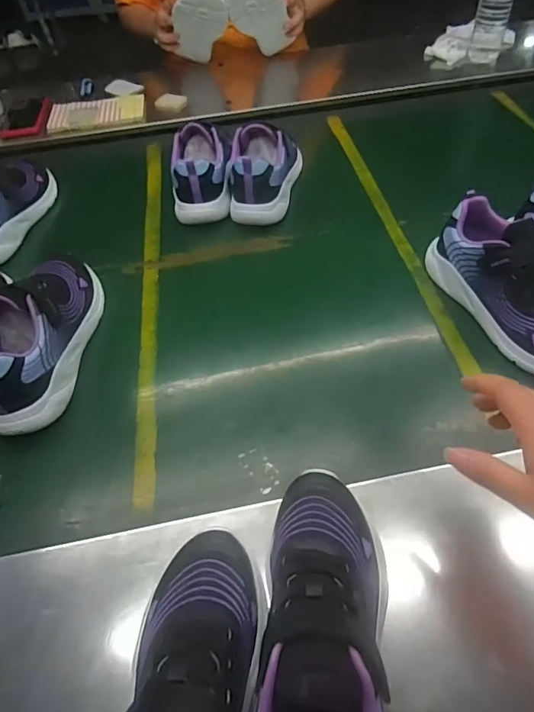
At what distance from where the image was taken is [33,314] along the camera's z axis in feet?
1.60

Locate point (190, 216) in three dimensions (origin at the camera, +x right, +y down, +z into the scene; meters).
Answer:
(-0.112, -0.205, 0.680)

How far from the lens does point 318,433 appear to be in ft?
1.56

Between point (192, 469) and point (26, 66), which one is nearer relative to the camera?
point (192, 469)

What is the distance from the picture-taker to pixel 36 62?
146.1 centimetres

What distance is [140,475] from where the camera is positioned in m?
0.47

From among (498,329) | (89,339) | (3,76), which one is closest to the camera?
(498,329)

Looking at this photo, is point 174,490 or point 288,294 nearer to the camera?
point 174,490

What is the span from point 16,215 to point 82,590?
0.55m

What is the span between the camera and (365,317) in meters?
0.76

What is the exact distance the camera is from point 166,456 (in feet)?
1.57

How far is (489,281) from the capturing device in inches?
19.79

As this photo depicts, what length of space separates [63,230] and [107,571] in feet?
2.08

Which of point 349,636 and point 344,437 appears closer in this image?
point 349,636

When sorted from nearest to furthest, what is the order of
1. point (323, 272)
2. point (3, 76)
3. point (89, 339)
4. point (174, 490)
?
point (174, 490)
point (89, 339)
point (323, 272)
point (3, 76)

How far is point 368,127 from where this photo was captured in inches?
39.38

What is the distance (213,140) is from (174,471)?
0.49 meters

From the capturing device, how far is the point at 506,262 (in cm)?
47.7

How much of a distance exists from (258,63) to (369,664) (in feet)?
3.96

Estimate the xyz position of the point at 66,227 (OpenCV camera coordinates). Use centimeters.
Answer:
(-35.6, -22.9, 83.7)

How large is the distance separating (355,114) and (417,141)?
15.2 cm

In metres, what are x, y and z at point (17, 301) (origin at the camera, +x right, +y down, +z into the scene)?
(-0.257, -0.057, 0.493)

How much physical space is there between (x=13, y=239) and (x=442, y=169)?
34.28 inches
